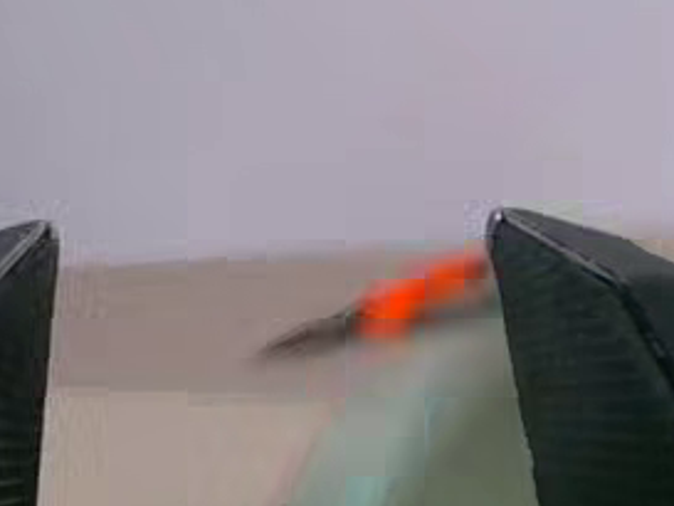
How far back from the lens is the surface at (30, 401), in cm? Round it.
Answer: That's 8 cm.
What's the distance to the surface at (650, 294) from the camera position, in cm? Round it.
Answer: It's about 8 cm away.
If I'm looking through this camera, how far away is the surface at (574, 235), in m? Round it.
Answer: Close to 0.09 m.
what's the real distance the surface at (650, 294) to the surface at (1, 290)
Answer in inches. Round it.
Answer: About 2 in apart.
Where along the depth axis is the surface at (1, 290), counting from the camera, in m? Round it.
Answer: Somewhere near 0.07 m.
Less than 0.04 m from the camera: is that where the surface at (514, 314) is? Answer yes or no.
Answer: no
